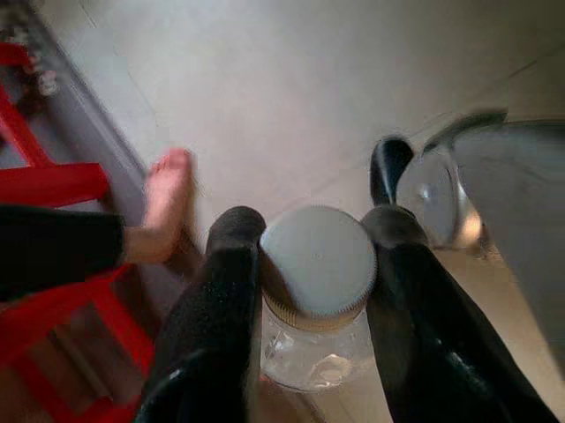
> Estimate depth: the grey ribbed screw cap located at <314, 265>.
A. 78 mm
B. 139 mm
A.
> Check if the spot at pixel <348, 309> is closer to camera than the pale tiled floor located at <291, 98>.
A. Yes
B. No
A.
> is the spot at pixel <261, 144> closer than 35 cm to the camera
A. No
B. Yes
A.
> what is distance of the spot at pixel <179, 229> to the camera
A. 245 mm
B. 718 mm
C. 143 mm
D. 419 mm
B.
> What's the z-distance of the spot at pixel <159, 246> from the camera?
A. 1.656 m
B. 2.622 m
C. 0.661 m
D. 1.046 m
C.
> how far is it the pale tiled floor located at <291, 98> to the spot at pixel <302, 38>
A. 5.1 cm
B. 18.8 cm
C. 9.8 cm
C.
